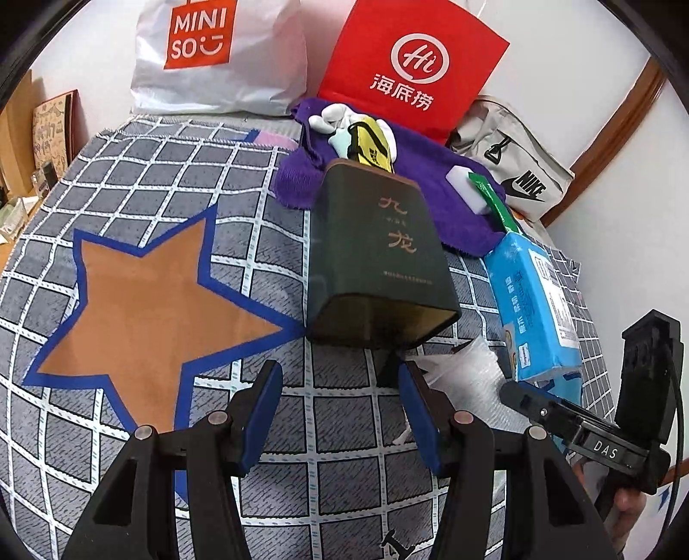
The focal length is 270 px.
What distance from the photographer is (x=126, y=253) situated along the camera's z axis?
0.14m

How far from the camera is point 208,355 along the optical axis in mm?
135

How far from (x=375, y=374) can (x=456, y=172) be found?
0.34 meters

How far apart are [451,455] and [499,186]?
469mm

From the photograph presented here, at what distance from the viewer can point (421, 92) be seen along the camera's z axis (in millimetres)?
291

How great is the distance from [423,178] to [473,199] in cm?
8.3

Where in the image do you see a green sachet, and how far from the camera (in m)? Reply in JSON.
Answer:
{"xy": [495, 202], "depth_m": 0.317}

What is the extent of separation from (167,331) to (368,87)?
1.280 ft

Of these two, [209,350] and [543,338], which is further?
[543,338]

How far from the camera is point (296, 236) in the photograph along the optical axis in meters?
0.20

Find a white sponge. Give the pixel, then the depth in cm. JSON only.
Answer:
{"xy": [467, 189], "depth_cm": 33.9}

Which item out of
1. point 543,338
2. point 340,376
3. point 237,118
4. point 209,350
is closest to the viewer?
point 209,350

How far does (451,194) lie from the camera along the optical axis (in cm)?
34.3

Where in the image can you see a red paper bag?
(409,64)

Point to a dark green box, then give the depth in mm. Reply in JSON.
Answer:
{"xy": [379, 258], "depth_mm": 133}

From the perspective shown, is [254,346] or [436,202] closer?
[254,346]

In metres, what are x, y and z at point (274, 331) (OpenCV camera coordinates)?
(-0.040, 0.020, 0.157)

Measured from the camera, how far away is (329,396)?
0.494 ft

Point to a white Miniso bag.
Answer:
(215, 56)

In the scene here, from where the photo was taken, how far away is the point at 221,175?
20.7 centimetres

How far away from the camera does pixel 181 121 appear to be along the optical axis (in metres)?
0.23

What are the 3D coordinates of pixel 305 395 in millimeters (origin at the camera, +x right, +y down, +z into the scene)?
(-21, 56, 146)

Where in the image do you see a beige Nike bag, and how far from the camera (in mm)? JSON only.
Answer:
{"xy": [516, 172], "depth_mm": 377}
